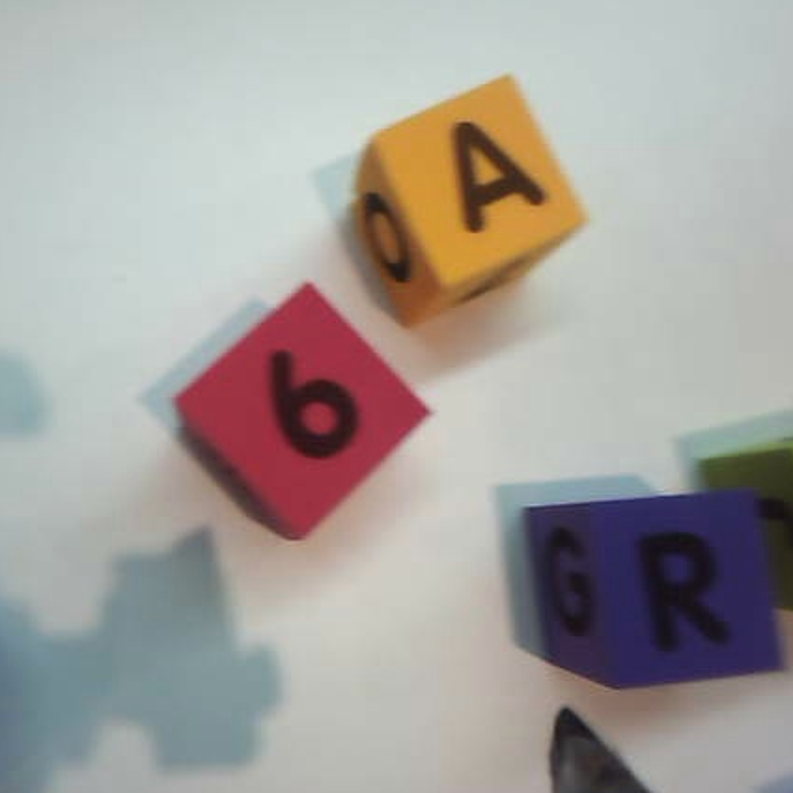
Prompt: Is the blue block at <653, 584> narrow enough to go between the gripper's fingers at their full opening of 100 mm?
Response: yep

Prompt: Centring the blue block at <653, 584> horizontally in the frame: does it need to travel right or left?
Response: left

